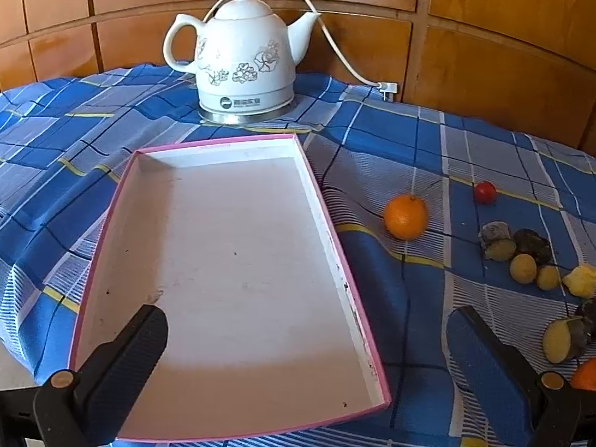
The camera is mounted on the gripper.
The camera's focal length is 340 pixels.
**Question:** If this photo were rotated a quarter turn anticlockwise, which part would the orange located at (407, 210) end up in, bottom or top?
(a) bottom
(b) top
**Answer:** b

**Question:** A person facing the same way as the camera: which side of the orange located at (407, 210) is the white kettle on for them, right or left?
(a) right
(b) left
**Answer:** b

